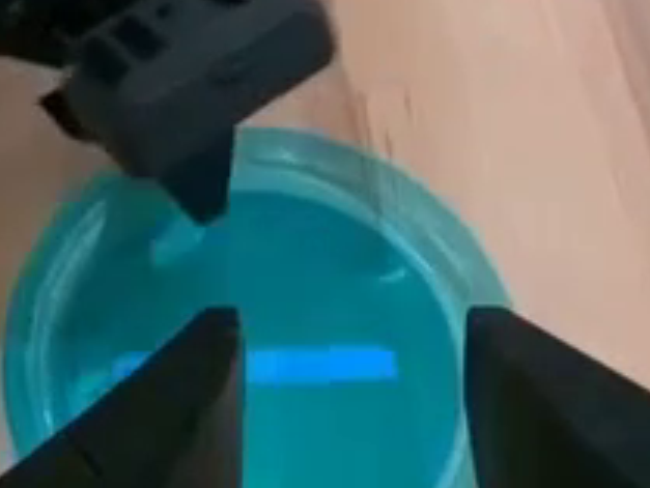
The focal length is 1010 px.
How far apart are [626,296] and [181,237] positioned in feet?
0.496

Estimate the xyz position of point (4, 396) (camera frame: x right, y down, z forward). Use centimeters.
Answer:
(-9.2, 4.3, 28.8)

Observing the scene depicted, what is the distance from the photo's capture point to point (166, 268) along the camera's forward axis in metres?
0.316

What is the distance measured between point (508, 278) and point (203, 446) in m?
0.276

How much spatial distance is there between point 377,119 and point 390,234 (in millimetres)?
52

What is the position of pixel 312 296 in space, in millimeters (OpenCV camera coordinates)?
(-4, 16, 323)

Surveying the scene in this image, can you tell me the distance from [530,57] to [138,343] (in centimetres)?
19.2

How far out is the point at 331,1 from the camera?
387 mm

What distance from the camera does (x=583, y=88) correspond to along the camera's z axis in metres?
0.389

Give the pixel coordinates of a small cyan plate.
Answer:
(262,368)

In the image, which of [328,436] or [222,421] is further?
[328,436]

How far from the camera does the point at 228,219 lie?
32.7cm

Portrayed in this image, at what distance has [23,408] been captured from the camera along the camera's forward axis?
0.935 feet

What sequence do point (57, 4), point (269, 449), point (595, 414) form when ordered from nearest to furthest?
1. point (595, 414)
2. point (57, 4)
3. point (269, 449)

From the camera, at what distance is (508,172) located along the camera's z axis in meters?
0.364

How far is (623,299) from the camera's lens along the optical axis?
34.7cm

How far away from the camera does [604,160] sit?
37.5cm

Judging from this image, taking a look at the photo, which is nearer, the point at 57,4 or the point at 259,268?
the point at 57,4
